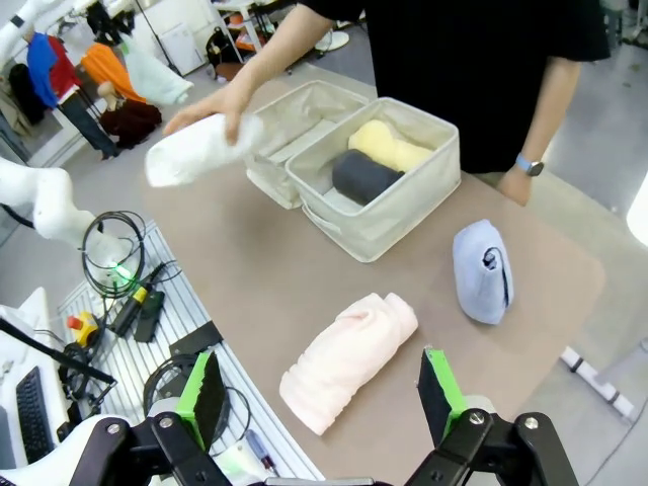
Give an estimate of the overall length of the pink roll. (Unit: feet)
=> 0.8 feet or so.
how wide the pink roll is, in feet?
=> Something like 0.3 feet.
How far apart are the rack at x=235, y=22 and the pink roll at x=350, y=353 in real space, point to point, in feet?
=> I'd say 11.6 feet.
From where this photo was taken, how far away is the rack, in feet?
=> It's roughly 9.8 feet from the lens.
